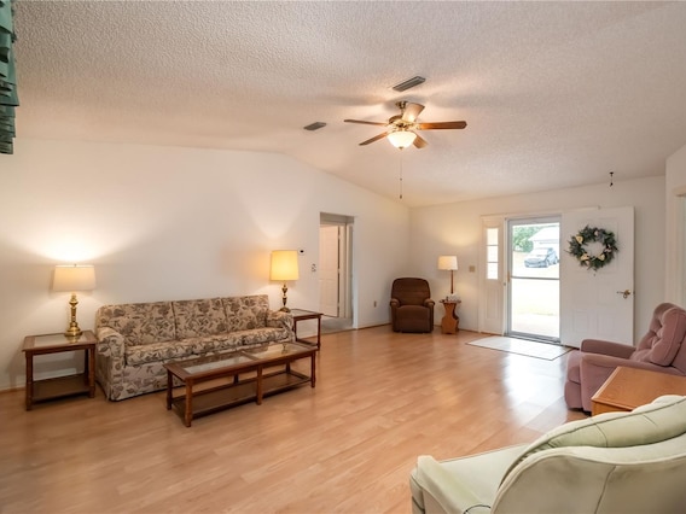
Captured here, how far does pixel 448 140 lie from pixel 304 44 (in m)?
2.34

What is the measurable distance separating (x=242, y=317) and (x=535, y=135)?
4010 millimetres

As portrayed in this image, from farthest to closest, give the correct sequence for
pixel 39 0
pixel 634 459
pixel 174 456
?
1. pixel 174 456
2. pixel 39 0
3. pixel 634 459

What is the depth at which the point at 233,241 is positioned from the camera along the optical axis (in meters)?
5.08

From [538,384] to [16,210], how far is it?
5497 millimetres

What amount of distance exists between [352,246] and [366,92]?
153 inches

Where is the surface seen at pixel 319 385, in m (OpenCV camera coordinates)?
(-0.24, 1.33, 3.84)

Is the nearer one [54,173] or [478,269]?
[54,173]

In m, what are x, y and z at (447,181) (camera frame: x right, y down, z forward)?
(1.62, -1.16, 5.66)

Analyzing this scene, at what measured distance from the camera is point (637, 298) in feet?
15.8

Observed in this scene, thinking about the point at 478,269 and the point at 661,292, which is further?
the point at 478,269

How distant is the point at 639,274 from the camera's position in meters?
4.80

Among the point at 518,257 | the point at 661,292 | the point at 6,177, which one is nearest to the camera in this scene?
the point at 6,177

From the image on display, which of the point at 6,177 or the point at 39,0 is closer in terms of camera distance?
the point at 39,0

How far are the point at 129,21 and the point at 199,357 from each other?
107 inches

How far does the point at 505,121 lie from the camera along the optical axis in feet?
11.7

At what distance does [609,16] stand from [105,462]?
161 inches

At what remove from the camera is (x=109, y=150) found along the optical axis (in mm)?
4168

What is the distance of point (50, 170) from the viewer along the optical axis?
3.85m

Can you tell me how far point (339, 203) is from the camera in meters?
6.30

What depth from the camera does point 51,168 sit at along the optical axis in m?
3.85

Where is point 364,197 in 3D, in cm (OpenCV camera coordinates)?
(39, -108, 669)

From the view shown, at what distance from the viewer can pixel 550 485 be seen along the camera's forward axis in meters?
0.84
